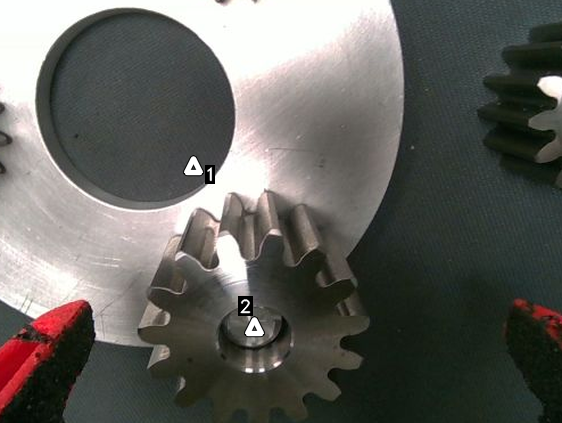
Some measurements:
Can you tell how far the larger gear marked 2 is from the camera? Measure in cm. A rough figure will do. 10cm
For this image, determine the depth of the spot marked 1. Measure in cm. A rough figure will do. 12cm
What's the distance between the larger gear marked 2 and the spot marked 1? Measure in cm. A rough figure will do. 5cm
